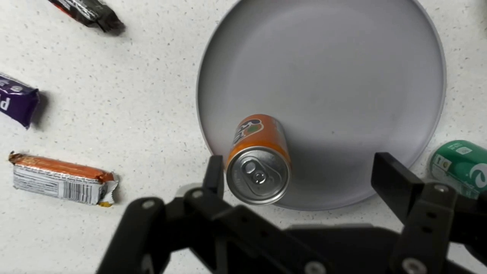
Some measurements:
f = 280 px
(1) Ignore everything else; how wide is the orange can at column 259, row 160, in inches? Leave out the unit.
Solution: 2.0
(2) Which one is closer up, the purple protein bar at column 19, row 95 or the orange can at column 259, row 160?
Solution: orange can
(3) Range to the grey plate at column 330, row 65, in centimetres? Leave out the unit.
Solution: 29.9
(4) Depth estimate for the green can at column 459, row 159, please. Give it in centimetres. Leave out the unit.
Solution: 29.3
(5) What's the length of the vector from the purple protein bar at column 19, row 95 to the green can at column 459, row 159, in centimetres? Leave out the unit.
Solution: 46.5
